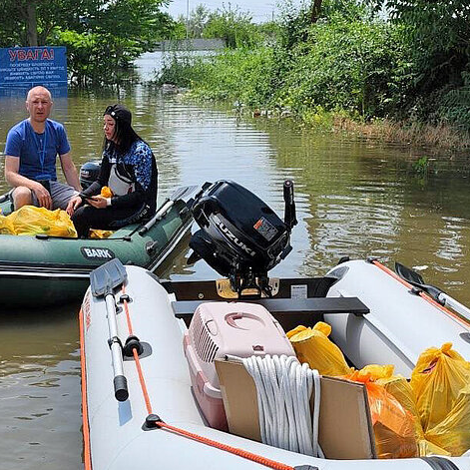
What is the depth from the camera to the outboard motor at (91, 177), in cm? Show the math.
Opposite edges: (86, 161), (86, 189)
Real size parallel to the image plane: about 23.0 cm
Size in the image = 189 - 161 = 28 px
Focal length: about 880 px
Depth = focal length * real size / size in the image = 880 * 23.0 / 28 = 722.9 cm
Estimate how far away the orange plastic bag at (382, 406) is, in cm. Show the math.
Opposite edges: (372, 365), (406, 458)
Real size parallel to the image plane: about 33.6 cm
Size in the image = sqrt((406 - 372)^2 + (458 - 365)^2) = 99 px
Depth = focal length * real size / size in the image = 880 * 33.6 / 99 = 298.7 cm
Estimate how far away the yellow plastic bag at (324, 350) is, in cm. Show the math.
Opposite edges: (316, 323), (346, 378)
Real size parallel to the image plane: about 25.9 cm
Size in the image = sqrt((346 - 316)^2 + (378 - 323)^2) = 63 px
Depth = focal length * real size / size in the image = 880 * 25.9 / 63 = 361.8 cm
